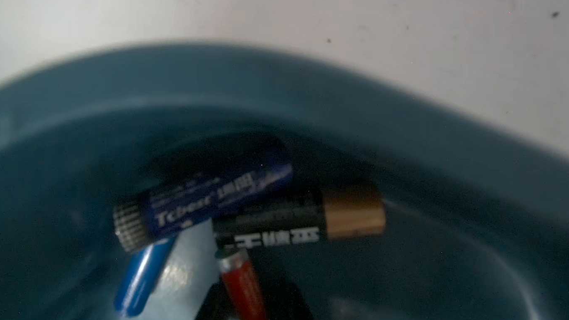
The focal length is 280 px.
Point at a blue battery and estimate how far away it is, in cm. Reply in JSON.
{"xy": [146, 263], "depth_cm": 8.8}
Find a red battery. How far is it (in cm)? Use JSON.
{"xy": [238, 274], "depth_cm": 8.1}
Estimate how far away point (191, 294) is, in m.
0.10
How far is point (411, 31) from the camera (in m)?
0.08
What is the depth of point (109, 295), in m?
0.09
